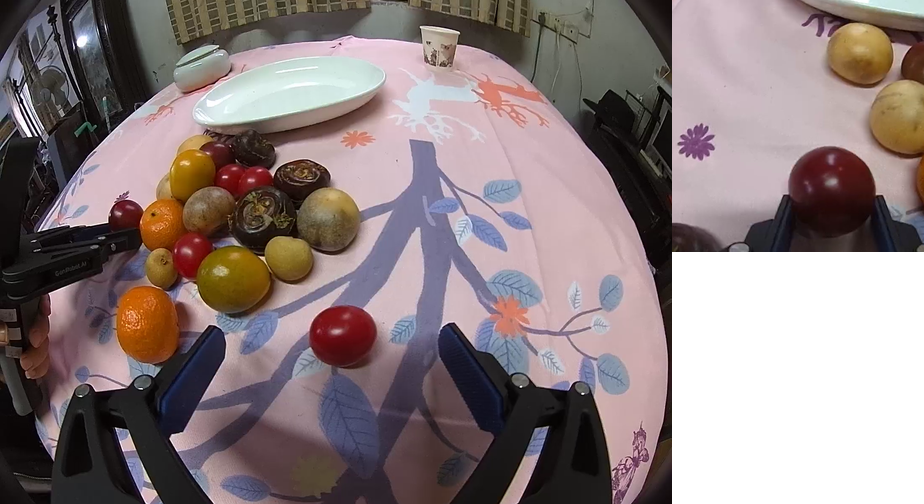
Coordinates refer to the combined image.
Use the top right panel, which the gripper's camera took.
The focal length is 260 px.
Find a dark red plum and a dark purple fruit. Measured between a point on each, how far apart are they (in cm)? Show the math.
Dark red plum: at (830, 190), depth ≈ 10.1 cm
Dark purple fruit: at (675, 244), depth ≈ 9.5 cm
Difference in the image plane ≈ 7.6 cm
Depth difference = 10.1 − 9.5 = 0.6 cm
Straight-line distance = √(difference in the image plane² + depth difference²) = √(7.6² + 0.6²) = 7.6 cm
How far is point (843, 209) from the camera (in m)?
0.10
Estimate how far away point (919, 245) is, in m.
0.08
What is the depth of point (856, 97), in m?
0.17
